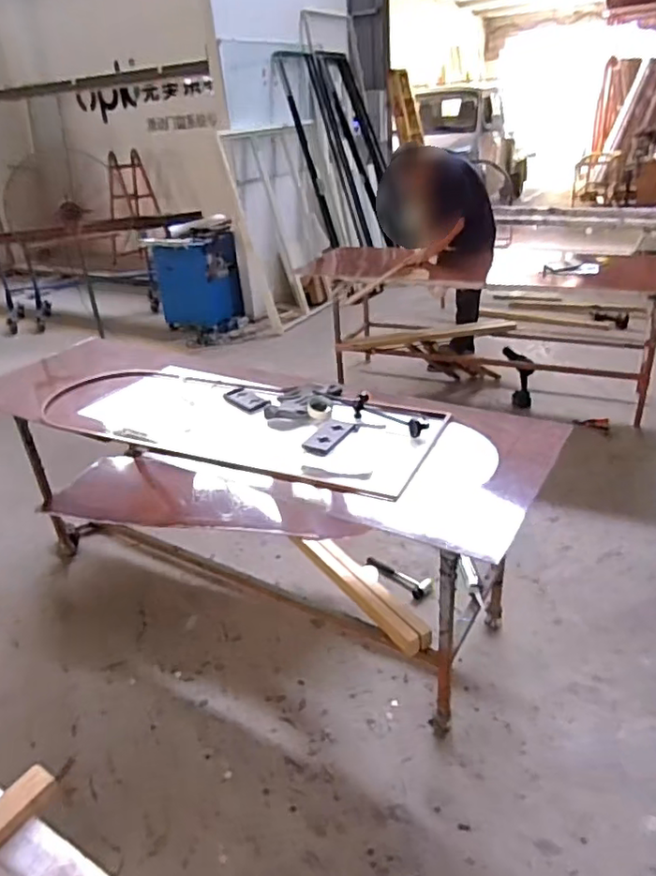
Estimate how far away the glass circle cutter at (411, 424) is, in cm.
179.9
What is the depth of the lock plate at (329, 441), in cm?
175.7
